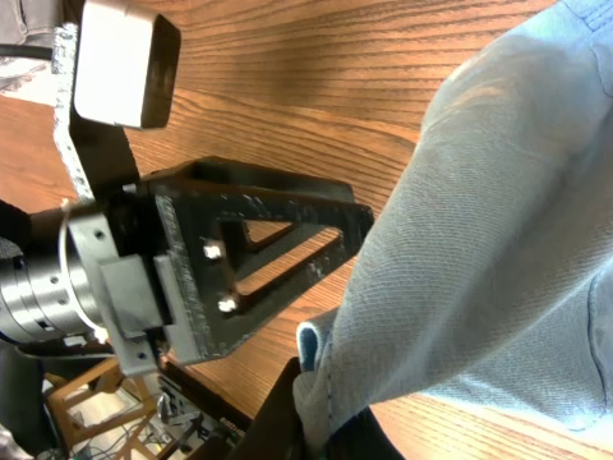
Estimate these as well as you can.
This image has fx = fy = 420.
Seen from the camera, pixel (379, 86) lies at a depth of 25 cm.
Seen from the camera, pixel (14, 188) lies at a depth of 69 cm.
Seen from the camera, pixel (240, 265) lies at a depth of 21 cm.
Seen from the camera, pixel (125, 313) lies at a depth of 14 cm.
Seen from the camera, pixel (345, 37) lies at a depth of 26 cm.
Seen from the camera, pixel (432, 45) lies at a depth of 23 cm.
